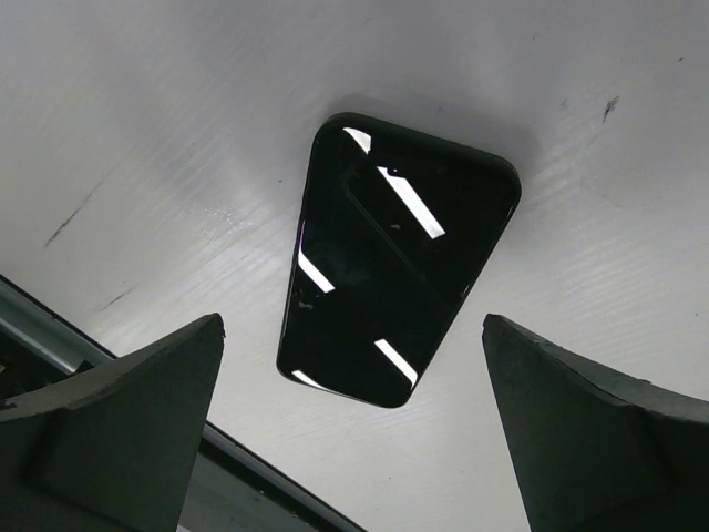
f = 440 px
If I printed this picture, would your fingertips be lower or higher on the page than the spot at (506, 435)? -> higher
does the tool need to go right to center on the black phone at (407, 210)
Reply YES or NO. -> YES
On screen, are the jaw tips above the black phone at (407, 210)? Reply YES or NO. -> NO
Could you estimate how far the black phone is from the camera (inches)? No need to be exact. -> 6
